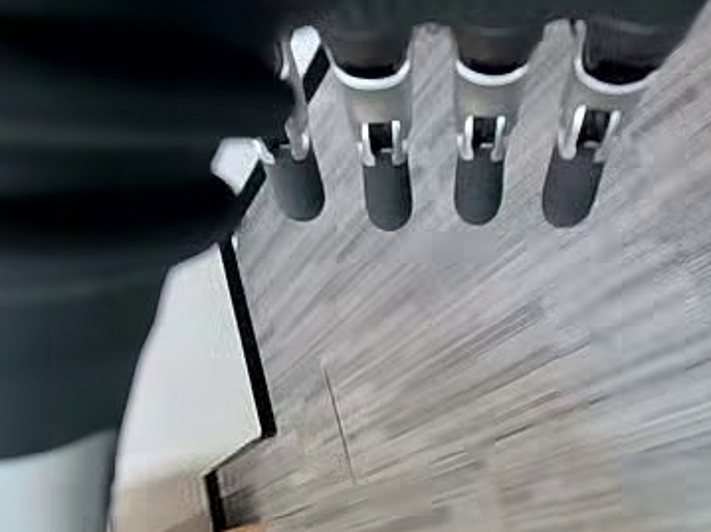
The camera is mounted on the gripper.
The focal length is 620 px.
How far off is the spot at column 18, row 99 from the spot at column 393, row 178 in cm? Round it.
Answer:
13
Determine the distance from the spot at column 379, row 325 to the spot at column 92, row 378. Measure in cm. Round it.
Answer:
99
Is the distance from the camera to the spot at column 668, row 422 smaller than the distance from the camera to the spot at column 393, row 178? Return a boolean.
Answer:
False
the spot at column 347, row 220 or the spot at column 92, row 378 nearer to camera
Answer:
spot at column 92, row 378
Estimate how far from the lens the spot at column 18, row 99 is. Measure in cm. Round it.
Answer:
6
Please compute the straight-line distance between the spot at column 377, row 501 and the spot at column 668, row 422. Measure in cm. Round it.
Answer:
59
